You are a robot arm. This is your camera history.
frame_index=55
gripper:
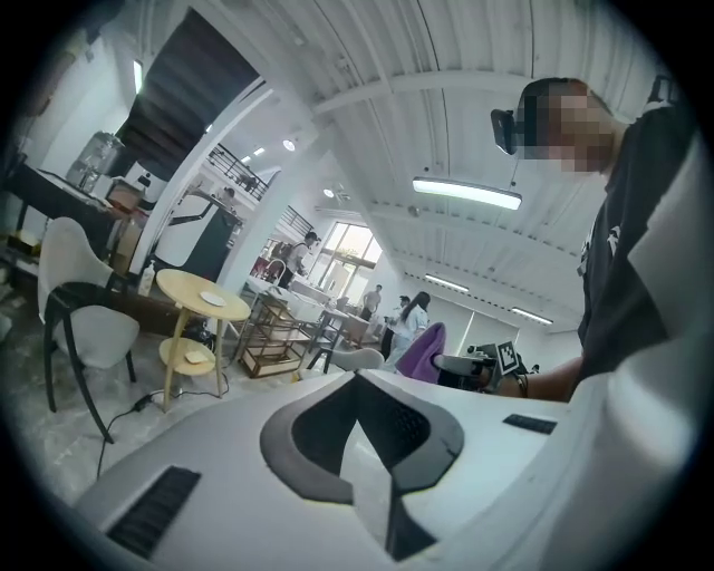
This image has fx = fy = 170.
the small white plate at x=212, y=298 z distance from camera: 0.77 m
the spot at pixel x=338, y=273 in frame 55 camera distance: 4.37 m
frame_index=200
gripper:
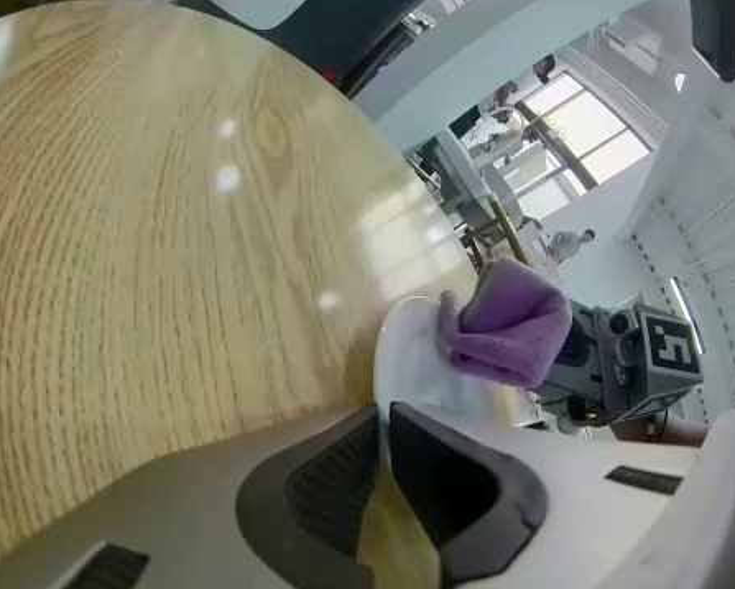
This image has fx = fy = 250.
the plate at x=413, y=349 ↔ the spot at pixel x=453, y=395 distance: 0.05 m
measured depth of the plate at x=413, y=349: 0.15 m
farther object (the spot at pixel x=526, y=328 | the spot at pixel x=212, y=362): the spot at pixel x=526, y=328
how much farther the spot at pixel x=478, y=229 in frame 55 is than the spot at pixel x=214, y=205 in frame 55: 0.75 m
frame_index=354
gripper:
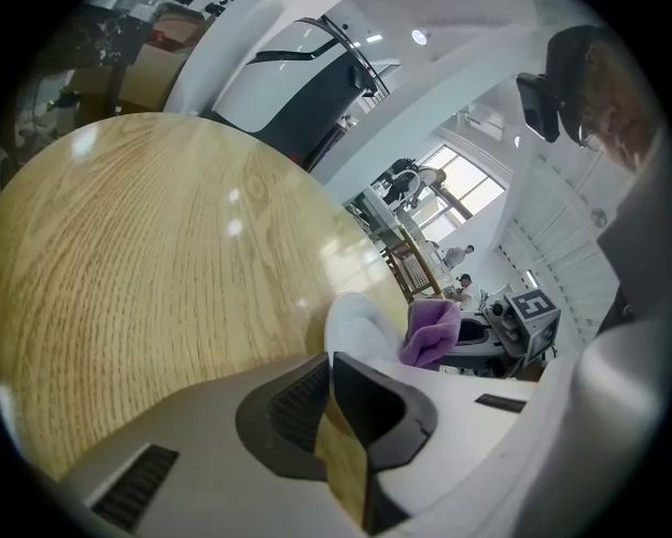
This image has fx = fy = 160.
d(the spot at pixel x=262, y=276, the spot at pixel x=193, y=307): 0.05 m
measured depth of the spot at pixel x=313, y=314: 0.13 m
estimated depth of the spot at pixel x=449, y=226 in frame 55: 2.25 m
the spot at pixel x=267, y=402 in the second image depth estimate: 0.08 m
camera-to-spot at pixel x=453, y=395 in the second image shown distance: 0.16 m
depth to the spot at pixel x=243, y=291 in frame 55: 1.56 m
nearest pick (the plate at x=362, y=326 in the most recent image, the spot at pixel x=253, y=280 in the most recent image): the spot at pixel x=253, y=280 in the most recent image
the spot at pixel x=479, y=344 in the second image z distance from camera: 0.14 m
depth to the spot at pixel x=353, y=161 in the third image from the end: 2.02 m
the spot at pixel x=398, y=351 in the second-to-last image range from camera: 0.14 m
